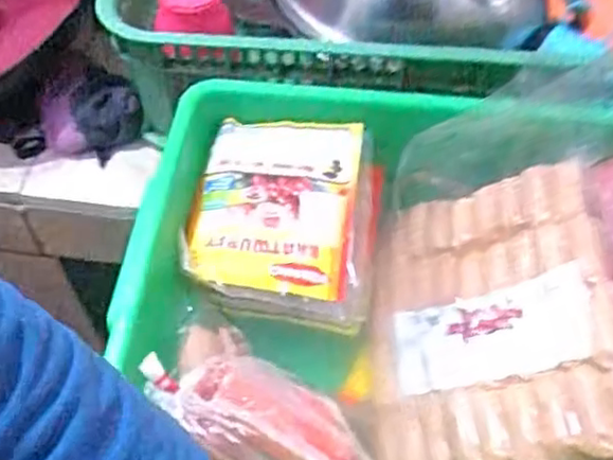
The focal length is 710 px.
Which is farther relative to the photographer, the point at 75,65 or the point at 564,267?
the point at 75,65

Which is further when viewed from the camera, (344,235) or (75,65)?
(75,65)

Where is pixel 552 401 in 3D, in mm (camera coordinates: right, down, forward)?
(134, 93, 398)

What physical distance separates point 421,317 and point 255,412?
146mm

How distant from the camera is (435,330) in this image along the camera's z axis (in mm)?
473

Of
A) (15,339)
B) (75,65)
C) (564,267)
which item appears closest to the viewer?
(15,339)

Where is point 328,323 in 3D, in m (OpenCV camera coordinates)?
(0.015, 0.062, 0.478)

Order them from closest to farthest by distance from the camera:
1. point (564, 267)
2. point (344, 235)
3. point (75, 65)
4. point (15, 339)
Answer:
point (15, 339) < point (564, 267) < point (344, 235) < point (75, 65)

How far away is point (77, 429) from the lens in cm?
26.4

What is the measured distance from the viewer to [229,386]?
0.398m

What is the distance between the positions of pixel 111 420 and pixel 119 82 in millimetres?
409

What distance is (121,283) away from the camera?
0.432m

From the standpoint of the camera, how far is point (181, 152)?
486mm

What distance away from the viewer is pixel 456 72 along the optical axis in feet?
1.817

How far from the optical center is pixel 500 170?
519 millimetres

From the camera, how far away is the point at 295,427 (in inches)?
15.77

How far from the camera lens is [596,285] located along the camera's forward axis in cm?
40.5

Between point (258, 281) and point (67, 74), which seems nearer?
point (258, 281)

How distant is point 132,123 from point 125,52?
67 mm

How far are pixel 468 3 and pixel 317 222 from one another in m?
0.245

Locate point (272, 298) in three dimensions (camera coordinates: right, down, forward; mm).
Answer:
(-22, 44, 463)

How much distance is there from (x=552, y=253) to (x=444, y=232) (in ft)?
0.282

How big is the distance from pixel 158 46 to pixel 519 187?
31.2 cm
